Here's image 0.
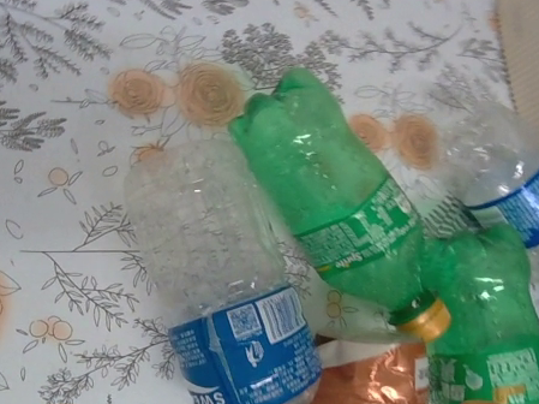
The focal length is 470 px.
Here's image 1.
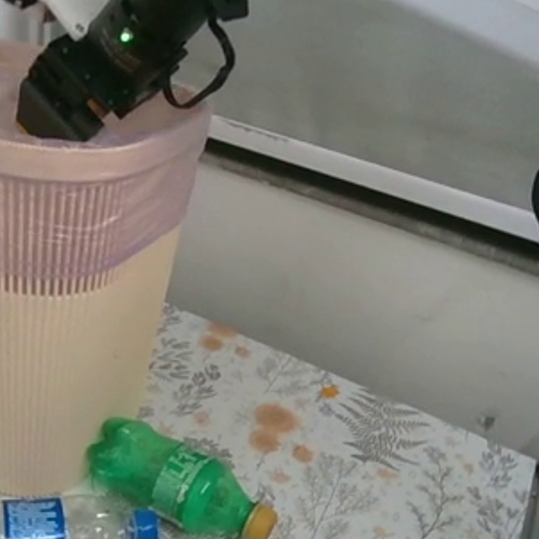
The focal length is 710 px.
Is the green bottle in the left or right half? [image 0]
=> Right
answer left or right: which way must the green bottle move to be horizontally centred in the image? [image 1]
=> Right
